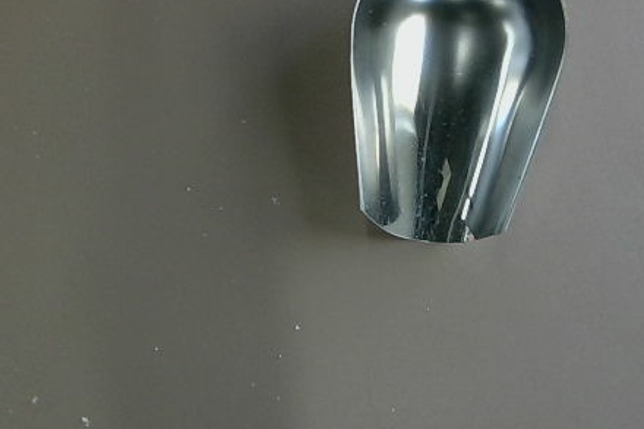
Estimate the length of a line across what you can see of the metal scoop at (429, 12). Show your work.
Actual size ≈ 9.2 cm
Edge pixels: (354, 12), (562, 12)
Size in the image = 562 - 354 = 208 px
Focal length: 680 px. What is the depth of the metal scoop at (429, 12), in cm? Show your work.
Depth = focal length * actual size / size in the image = 680 * 9.2 / 208 = 30.1 cm
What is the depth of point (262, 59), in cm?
34.1
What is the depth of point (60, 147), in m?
0.338
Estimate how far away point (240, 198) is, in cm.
33.6
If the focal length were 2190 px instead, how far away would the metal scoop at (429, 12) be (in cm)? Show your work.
Depth = focal length * actual size / size in the image = 2190 * 9.2 / 208 = 96.9 cm
